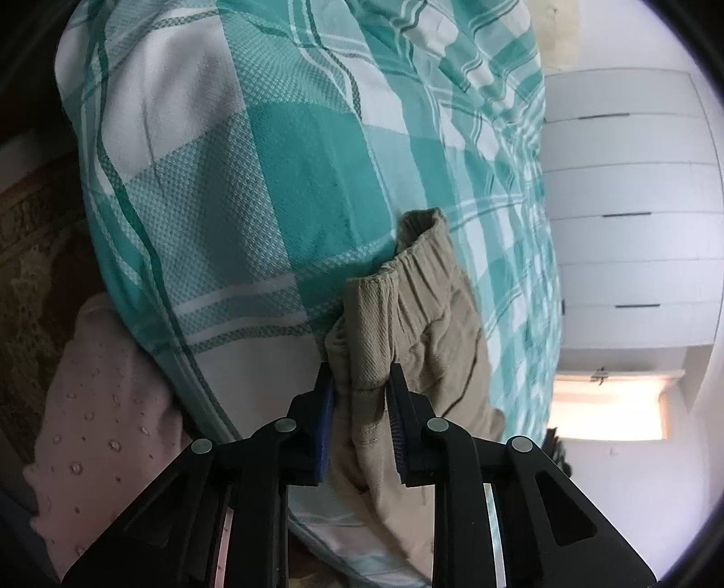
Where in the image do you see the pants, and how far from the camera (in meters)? 407,316, 0.136 metres
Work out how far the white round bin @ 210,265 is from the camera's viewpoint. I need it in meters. This photo doesn't show any white round bin.
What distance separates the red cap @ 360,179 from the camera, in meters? I can't answer that: there isn't a red cap in the photo.
